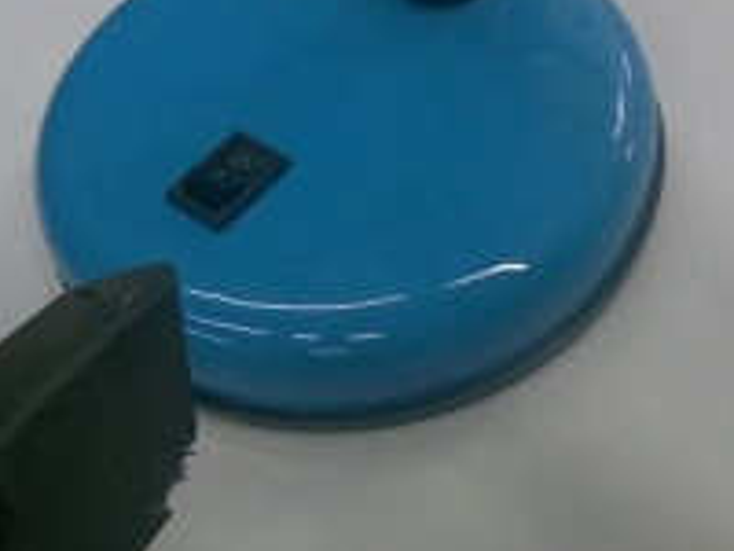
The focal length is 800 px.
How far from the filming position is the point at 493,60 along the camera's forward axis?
0.17m

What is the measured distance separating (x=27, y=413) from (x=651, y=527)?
11.0 cm

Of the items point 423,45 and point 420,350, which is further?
point 423,45

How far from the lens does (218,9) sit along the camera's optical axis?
0.20 meters

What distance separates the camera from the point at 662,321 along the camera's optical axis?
0.16 meters

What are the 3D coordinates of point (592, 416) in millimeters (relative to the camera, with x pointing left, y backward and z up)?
(-44, -151, -28)

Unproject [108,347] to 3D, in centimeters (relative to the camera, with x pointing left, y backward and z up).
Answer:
(2.5, -8.1, -0.7)

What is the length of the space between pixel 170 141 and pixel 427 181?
0.06m

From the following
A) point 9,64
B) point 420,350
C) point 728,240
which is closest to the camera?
point 420,350

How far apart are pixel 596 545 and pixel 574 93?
91 millimetres

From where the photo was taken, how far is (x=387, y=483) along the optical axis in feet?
0.50

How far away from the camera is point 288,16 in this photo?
0.19 meters

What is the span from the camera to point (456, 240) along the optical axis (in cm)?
15.1

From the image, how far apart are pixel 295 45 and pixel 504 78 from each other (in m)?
0.05

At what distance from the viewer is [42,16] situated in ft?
0.81

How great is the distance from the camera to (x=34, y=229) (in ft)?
0.66

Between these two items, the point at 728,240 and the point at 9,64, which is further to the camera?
the point at 9,64

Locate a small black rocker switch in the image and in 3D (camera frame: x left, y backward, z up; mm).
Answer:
(233, 178), at (26, -165, 19)
